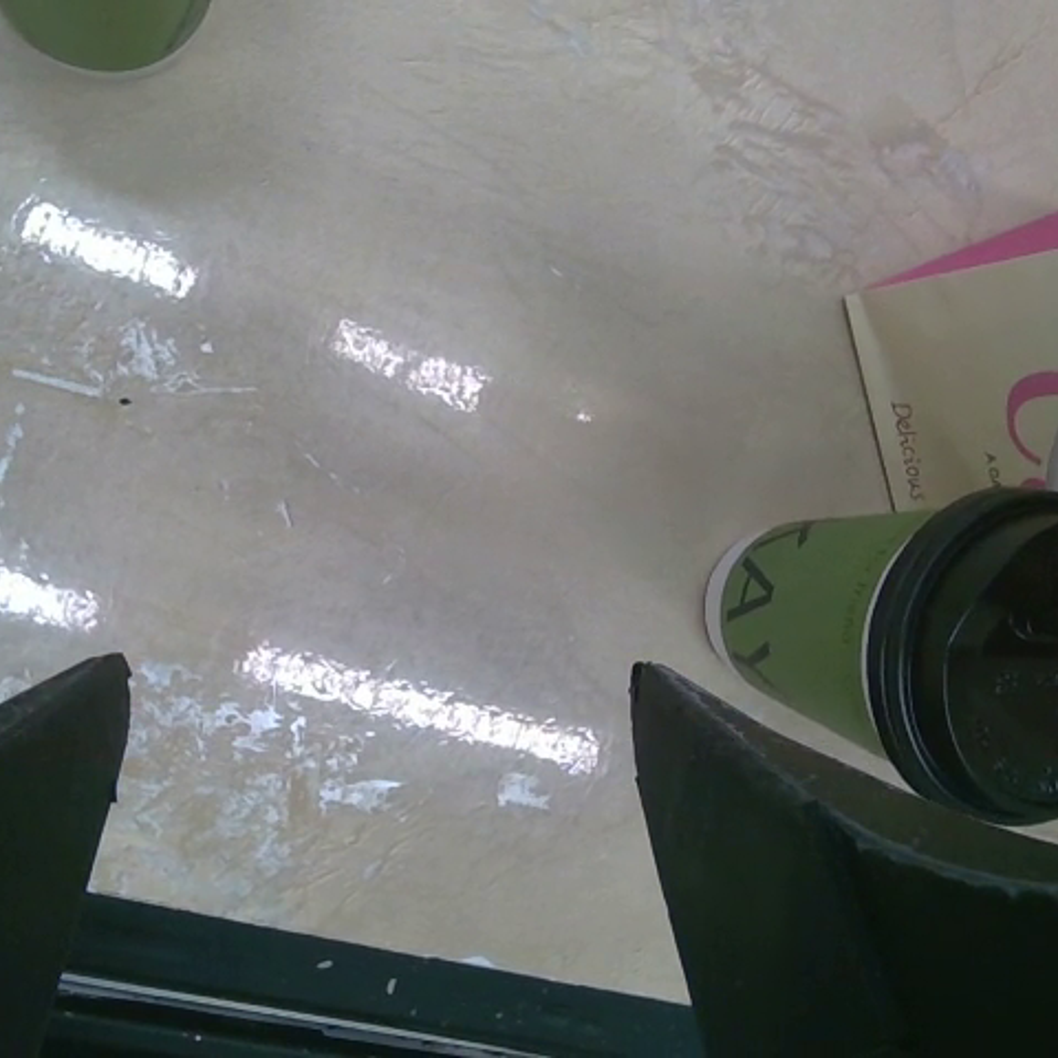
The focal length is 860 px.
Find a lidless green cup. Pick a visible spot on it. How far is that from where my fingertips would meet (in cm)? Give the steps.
Where the fingertips would meet: pixel (376, 678), depth ≈ 14.8 cm
Lidless green cup: pixel (93, 38), depth ≈ 22.3 cm
Forward = object depth − fingertip depth = 22.3 − 14.8 = 7.5 cm
Right of the fingertips ≈ -7.9 cm
Down from the fingertips ≈ -15.5 cm
Straight-line distance = √(forward² + right² + down²) = √(7.5² + (-7.9)² + (-15.5)²) = 18.9 cm
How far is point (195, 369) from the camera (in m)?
0.275
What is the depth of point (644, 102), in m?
0.296
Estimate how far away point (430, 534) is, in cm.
29.9
